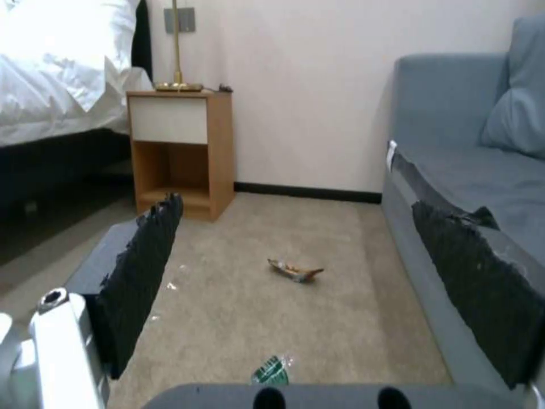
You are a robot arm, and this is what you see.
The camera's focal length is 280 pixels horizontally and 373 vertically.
The real-world distance between the bottle at column 271, row 368 and point column 5, row 280 is approximately 89.8 centimetres.
In the real scene, point column 239, row 374 and point column 340, row 339 are separated by 26.9 centimetres, point to point.
The camera depth at the bottle at column 271, row 368 is 55.7 centimetres.
Taking depth into account, point column 192, row 361 and point column 244, row 25 are 127.6 centimetres apart.
